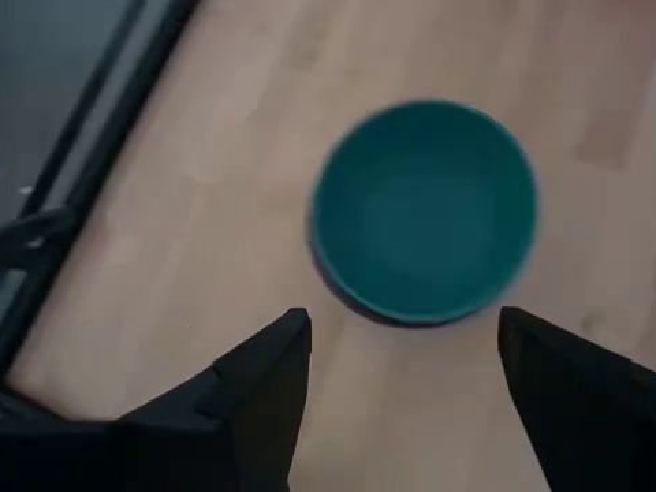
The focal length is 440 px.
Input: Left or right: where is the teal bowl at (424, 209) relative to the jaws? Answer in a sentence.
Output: Relative to my fingers, the teal bowl is on my right.
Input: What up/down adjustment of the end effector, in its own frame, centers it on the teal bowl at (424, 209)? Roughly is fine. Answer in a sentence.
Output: The gripper's vertical error to the teal bowl at (424, 209), expressed in its own frame, is 0.03 meters down.
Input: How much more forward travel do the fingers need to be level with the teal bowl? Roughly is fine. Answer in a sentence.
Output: The forward offset of the teal bowl from the gripper's fingertips along the tool axis is 0.22 meters.
